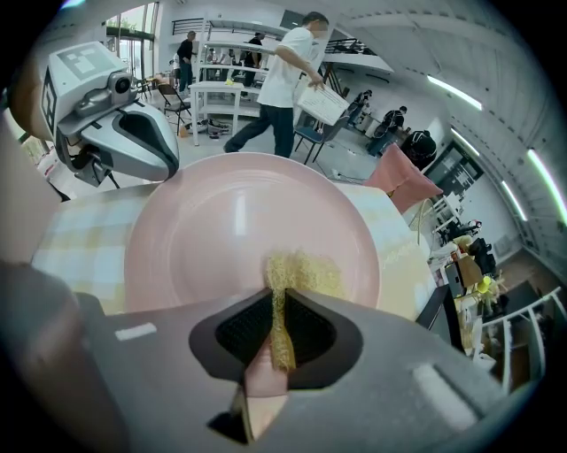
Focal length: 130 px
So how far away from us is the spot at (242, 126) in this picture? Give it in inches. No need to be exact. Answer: 82 inches.
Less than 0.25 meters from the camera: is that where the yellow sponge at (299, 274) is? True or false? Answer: True.
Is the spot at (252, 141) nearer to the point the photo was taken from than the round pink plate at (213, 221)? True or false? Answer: False.
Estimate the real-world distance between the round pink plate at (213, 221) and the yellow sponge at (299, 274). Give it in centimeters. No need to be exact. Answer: 11 centimeters.
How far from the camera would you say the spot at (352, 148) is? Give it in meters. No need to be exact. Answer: 2.95 meters.
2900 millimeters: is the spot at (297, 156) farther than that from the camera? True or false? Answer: False.
